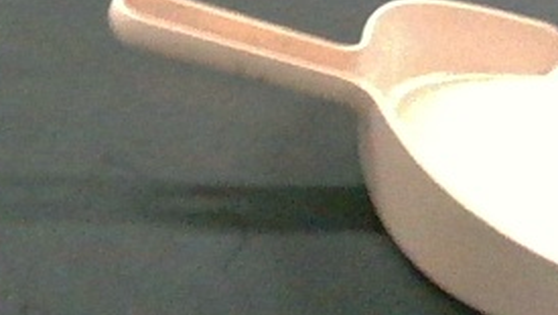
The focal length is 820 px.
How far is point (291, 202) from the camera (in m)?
0.421
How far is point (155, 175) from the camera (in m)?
0.432
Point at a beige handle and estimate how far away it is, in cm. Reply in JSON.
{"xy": [163, 23], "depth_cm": 37.5}
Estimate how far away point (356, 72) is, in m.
0.416
